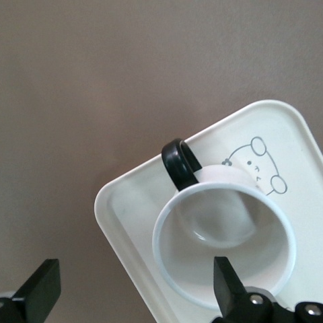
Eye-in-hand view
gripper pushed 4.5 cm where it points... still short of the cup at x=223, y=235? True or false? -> true
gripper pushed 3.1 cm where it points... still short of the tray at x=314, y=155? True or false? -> true
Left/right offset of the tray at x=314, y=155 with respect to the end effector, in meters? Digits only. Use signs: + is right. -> 0.152
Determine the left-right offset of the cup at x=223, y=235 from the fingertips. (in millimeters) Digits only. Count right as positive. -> 79
